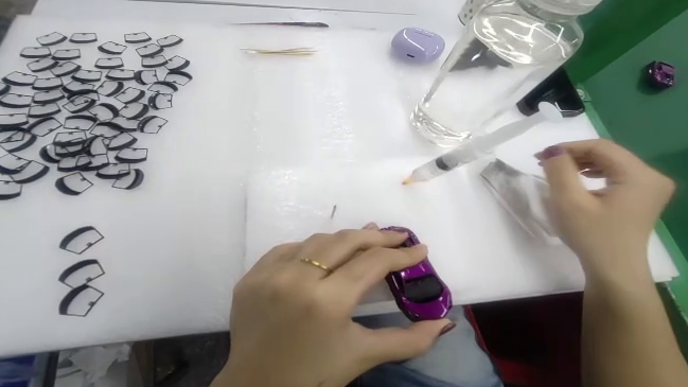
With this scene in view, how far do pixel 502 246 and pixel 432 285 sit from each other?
0.12m

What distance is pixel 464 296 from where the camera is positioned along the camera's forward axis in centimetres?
26.4

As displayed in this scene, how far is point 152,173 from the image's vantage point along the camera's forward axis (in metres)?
0.27

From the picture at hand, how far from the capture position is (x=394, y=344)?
17.7 centimetres

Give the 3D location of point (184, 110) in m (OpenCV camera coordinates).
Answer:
(-0.139, -0.098, 0.294)

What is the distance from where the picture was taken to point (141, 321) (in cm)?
22.8

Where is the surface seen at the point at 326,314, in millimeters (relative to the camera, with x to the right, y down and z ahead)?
(-7, 71, 155)

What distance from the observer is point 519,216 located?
0.29 m

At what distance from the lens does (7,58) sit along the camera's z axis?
0.30 meters

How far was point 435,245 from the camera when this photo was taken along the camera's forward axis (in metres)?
0.28

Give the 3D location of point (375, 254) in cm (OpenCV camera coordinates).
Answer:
(1.7, 4.2, 17.8)

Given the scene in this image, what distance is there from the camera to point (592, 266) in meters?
0.22

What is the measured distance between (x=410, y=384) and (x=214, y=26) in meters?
0.53

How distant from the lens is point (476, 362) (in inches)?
15.47

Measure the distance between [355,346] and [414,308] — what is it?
4.6cm
